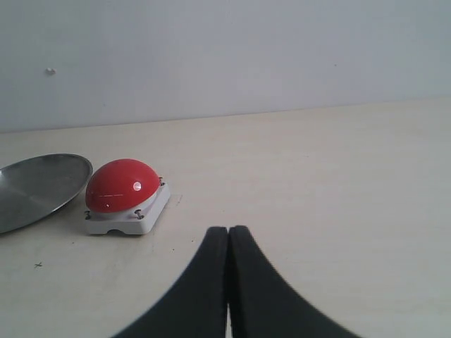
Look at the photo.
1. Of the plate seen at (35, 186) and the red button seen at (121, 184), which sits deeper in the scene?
The plate, it's more distant.
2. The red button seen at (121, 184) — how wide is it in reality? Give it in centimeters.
The red button seen at (121, 184): about 10.3 cm.
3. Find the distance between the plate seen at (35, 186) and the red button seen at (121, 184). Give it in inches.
~9.1 in
